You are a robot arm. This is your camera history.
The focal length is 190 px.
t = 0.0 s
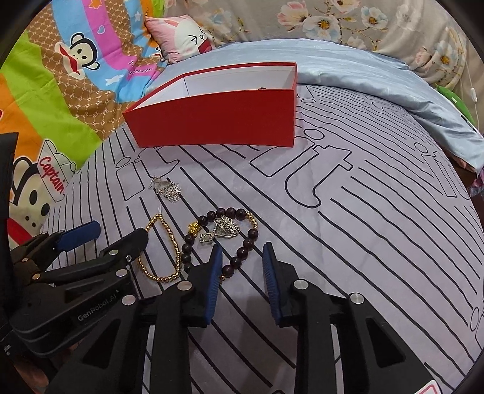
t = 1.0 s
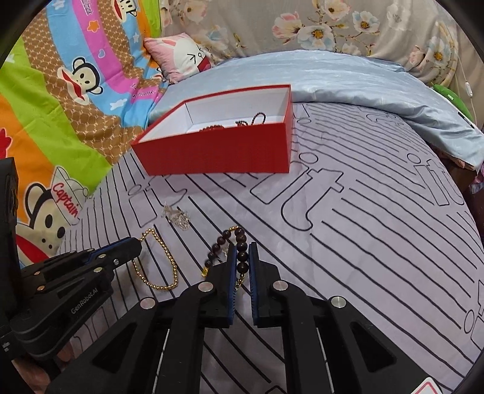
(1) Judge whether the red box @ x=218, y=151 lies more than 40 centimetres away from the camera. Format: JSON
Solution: {"answer": false}
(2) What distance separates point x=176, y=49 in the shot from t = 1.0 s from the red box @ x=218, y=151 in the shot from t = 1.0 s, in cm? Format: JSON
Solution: {"answer_cm": 94.3}
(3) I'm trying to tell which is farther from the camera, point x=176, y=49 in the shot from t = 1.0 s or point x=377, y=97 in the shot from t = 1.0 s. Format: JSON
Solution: {"answer": "point x=176, y=49 in the shot from t = 1.0 s"}
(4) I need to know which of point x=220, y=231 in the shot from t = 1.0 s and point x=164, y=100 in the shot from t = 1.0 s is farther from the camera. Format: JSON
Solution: {"answer": "point x=164, y=100 in the shot from t = 1.0 s"}
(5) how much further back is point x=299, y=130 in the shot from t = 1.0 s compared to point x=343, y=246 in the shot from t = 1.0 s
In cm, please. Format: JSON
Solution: {"answer_cm": 13.7}
